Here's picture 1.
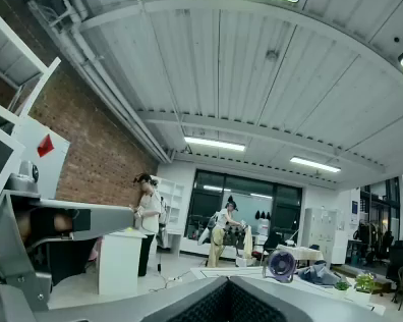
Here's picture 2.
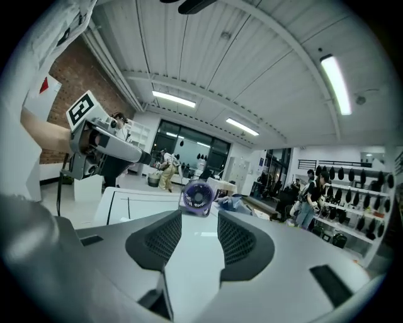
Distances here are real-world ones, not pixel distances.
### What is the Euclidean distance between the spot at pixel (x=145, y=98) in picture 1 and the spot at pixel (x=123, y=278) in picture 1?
About 2.87 metres

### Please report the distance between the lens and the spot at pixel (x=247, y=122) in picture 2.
About 2.87 metres

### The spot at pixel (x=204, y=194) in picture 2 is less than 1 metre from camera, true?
Yes

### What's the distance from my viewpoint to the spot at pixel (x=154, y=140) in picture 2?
About 3.86 metres

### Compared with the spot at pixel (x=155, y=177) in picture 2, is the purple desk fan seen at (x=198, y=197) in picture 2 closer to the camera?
Yes

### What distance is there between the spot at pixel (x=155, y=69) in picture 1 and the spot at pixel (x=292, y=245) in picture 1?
About 3.99 metres

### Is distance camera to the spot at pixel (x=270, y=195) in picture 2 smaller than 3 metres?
No

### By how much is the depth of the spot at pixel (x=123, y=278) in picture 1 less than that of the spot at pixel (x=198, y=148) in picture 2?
2.85 metres

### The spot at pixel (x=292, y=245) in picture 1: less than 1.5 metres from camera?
No

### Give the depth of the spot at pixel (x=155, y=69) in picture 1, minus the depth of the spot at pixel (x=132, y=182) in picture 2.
-0.34 metres

